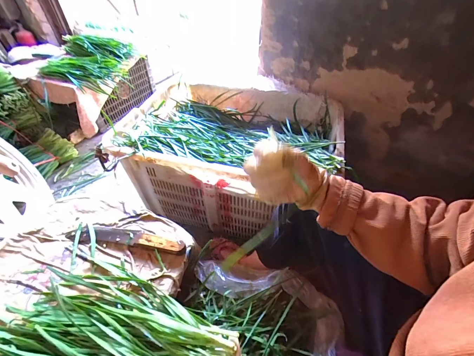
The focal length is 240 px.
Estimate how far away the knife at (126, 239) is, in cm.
53.6
